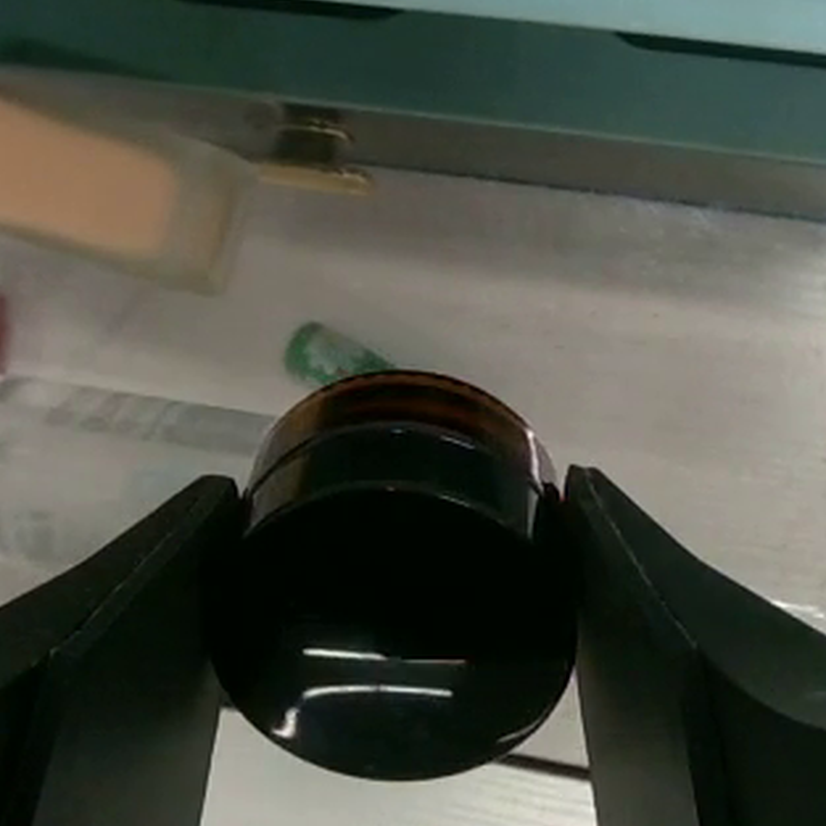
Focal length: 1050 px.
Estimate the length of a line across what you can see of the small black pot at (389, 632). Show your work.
True span ≈ 5.4 cm
Opposite edges: (360, 376), (410, 779)
Apparent span = √((410 - 360)² + (779 - 376)²) = 406 px
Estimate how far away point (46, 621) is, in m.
0.091
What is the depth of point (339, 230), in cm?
33.0
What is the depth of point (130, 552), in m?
0.111
